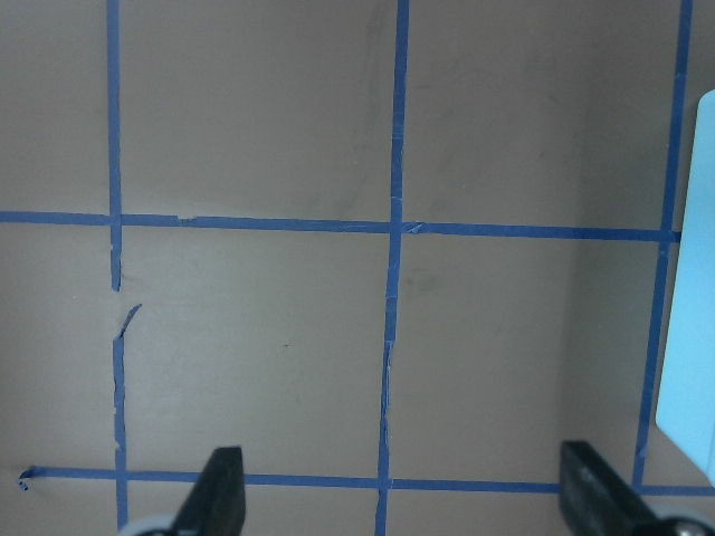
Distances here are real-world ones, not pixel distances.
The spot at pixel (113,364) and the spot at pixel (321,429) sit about 0.200 m from each other.
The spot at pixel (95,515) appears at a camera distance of 0.495 m.
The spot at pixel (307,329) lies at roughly 0.470 m from the camera.
